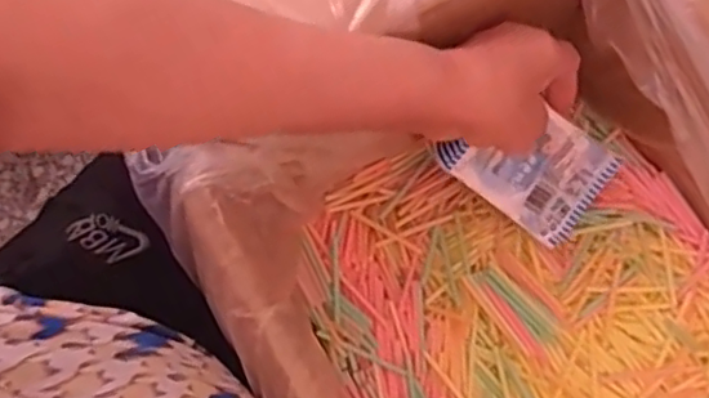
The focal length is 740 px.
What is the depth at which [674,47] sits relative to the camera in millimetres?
383

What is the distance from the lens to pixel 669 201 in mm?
497

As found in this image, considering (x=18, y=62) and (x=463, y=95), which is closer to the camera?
(x=18, y=62)

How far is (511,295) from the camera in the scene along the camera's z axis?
1.655 feet

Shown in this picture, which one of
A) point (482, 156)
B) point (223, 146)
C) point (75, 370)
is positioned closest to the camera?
point (75, 370)

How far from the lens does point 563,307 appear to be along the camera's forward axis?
1.623 feet

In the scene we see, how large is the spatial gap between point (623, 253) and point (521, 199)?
0.277 ft

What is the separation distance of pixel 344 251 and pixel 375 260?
0.080 ft

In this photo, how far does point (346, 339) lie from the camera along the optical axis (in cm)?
49.6

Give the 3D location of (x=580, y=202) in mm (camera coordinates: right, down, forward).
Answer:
(149, 3, 484)

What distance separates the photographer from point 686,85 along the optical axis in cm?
39.0

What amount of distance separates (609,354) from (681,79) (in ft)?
0.629

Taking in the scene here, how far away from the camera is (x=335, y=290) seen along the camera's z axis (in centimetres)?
51.1

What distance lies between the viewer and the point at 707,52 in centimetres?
36.6

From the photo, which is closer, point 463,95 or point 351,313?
point 463,95

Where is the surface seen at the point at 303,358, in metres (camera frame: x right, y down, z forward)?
(-0.024, 0.075, 0.352)

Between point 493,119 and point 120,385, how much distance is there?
8.58 inches

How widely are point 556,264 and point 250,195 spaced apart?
230 millimetres

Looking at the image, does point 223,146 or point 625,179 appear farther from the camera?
point 625,179

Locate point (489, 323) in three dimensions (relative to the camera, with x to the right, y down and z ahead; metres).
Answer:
(0.092, 0.085, 0.504)

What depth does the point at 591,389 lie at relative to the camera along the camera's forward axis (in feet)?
1.570

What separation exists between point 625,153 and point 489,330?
0.512ft

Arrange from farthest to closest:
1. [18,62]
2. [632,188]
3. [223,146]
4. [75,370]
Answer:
[632,188], [223,146], [75,370], [18,62]
